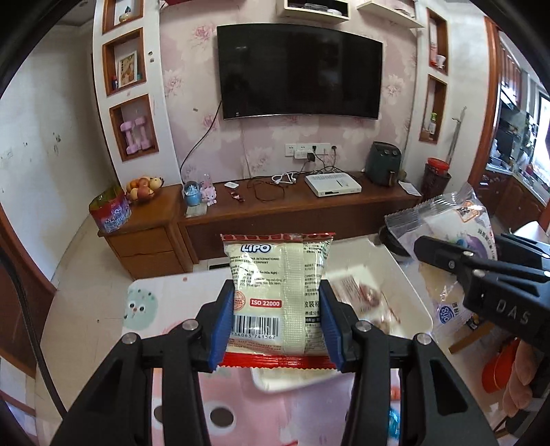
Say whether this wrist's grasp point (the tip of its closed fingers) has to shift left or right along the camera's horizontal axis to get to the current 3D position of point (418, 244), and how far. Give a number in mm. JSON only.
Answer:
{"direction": "right", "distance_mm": 106}

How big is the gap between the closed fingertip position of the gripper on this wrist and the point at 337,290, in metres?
0.299

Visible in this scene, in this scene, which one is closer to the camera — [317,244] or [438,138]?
[317,244]

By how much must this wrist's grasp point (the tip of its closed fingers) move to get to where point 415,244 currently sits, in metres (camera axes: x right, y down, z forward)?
(0.105, -0.026, 0.000)

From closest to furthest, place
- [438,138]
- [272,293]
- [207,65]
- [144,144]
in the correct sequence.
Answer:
[272,293], [207,65], [144,144], [438,138]

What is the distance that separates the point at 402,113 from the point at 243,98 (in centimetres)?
127.3

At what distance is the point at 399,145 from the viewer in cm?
148.9

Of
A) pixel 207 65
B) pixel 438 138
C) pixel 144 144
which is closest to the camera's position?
pixel 207 65

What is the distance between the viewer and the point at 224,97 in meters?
1.041

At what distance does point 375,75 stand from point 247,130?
99.9 centimetres

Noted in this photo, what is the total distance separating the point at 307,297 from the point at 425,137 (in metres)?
2.017

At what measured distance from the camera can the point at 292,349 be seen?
0.100 metres

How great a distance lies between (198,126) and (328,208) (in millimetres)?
983

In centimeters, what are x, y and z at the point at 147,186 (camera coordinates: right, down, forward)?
(-73.7, -27.0, 106.3)

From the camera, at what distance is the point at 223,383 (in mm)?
298

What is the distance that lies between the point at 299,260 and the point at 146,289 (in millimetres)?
486

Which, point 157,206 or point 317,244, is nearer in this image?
point 317,244

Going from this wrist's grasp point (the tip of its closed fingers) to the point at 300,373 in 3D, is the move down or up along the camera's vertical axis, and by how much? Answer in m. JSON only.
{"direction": "down", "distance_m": 0.202}

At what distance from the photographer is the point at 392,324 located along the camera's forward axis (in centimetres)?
36.5

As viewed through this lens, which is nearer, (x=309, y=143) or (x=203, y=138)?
(x=203, y=138)

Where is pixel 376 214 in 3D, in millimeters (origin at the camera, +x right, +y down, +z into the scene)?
(746, -132, 1402)

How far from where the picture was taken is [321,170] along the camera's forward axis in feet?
4.980

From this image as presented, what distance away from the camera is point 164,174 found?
1.220 metres

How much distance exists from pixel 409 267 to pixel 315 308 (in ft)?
5.055

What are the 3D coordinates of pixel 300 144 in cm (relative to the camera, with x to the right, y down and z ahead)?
(18.6, -62.1, 138.3)

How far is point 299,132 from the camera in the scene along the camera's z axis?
4.351 feet

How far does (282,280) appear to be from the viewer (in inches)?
4.45
